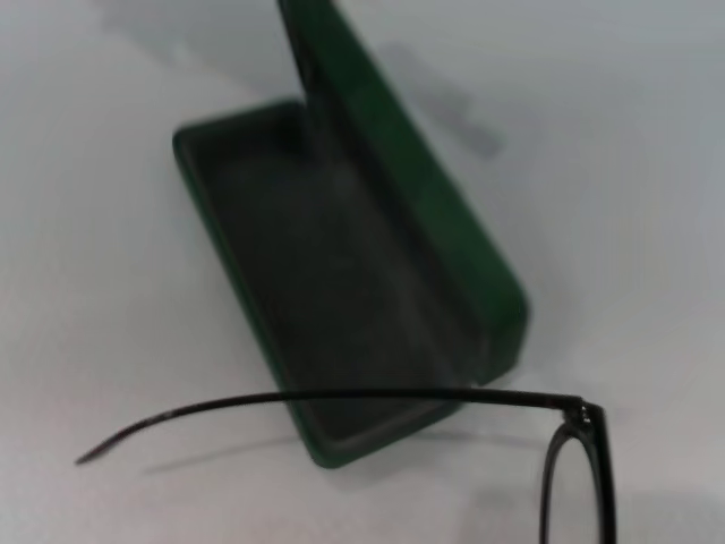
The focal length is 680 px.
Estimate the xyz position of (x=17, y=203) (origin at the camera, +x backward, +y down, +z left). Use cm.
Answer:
(-27.0, -2.7, 13.8)

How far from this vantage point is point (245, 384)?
0.255 m

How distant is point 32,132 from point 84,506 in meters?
0.153

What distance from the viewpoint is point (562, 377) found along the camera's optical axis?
26.4cm

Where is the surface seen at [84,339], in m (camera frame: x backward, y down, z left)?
(-0.253, 0.024, 0.104)

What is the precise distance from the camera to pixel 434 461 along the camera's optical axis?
258 millimetres

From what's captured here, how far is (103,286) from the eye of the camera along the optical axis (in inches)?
10.34

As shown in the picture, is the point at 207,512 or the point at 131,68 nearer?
the point at 207,512

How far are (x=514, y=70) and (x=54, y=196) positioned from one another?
215 mm

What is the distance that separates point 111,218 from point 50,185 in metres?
0.028

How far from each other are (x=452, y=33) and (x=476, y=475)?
209mm

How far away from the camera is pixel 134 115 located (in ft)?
0.976

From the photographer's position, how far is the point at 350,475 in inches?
9.88

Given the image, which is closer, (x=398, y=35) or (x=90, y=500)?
(x=90, y=500)

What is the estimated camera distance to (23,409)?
0.790 feet

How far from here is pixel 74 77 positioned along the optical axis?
0.302 m

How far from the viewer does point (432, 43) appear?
0.333 meters

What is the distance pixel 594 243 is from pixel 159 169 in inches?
7.36

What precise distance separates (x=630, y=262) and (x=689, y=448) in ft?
0.258

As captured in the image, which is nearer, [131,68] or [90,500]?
[90,500]

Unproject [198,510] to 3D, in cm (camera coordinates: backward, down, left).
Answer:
(-23.5, 8.0, 5.8)
